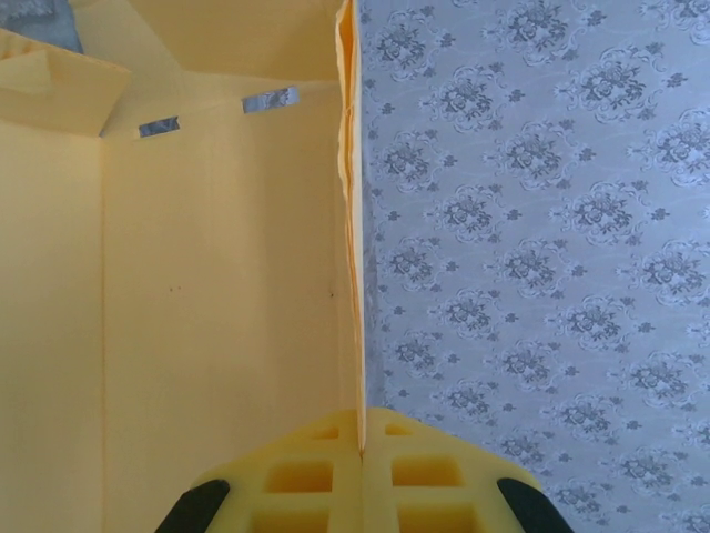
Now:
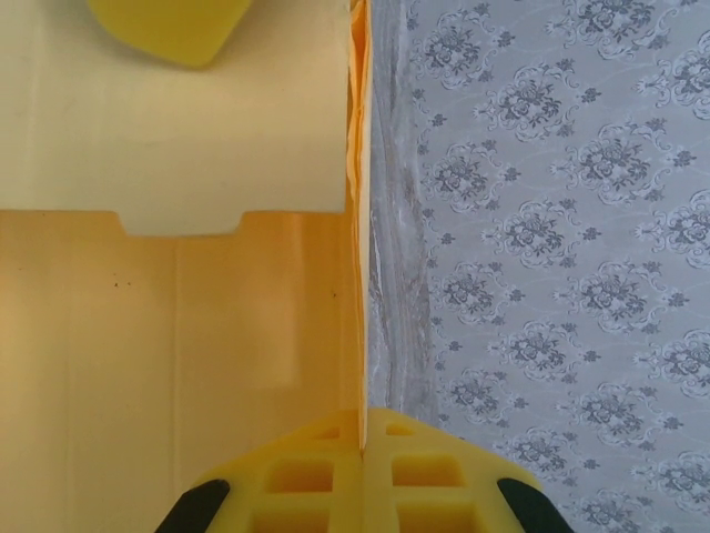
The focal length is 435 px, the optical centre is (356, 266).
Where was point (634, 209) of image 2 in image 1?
[547, 195]
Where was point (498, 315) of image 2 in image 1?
[436, 284]
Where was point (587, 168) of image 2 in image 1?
[512, 158]
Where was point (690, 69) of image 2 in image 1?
[593, 80]
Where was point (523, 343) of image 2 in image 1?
[456, 307]
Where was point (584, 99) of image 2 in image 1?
[510, 98]
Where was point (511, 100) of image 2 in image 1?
[451, 95]
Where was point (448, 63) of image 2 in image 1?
[397, 58]
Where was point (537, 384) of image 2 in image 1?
[467, 342]
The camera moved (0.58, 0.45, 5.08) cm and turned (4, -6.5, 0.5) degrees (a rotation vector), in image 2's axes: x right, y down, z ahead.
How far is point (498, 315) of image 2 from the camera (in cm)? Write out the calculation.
Same point in image 1: (436, 284)
Lens distortion: small
Corrected for the turn = (436, 284) rotated by (-4, 6.5, -0.5) degrees = (489, 315)
Disparity in x = 489 − 498 = -9 px, too small to triangulate
Estimated depth ≈ 43.4 cm
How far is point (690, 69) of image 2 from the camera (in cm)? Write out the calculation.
Same point in image 1: (593, 80)
Lens distortion: small
Corrected for the turn = (593, 80) rotated by (-4, 6.5, -0.5) degrees = (652, 101)
Disparity in x = 652 − 690 = -38 px
Pixels from centre = 652 − 356 = 296 px
Depth = (focal length × move right − pixels from centre × move ahead) ÷ disparity = (435 × 0.58 − 296 × 5.08) ÷ (-38) = (252.3 − 1503.68) ÷ (-38) = -1251.38 ÷ (-38) = 32.9 cm
